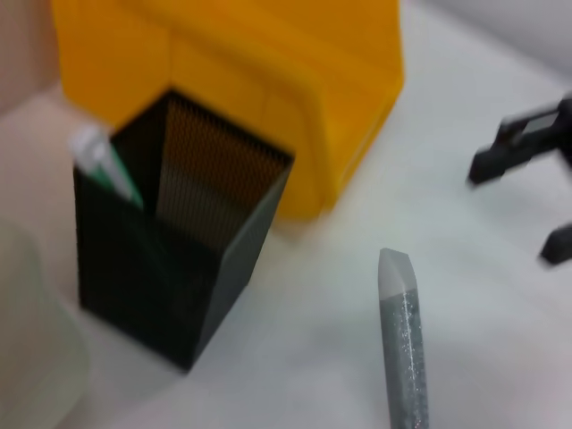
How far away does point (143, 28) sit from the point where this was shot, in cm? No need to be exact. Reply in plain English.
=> Along the camera's viewing axis, point (143, 28) is 31 centimeters out.
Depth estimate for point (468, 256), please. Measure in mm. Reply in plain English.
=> Point (468, 256) lies at roughly 403 millimeters from the camera.
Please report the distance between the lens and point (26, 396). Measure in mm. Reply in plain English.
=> Along the camera's viewing axis, point (26, 396) is 239 millimeters out.
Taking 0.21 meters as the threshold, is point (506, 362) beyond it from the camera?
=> Yes.
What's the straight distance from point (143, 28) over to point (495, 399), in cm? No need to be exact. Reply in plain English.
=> Taking depth into account, point (143, 28) and point (495, 399) are 30 centimeters apart.
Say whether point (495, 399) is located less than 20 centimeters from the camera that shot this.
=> No.
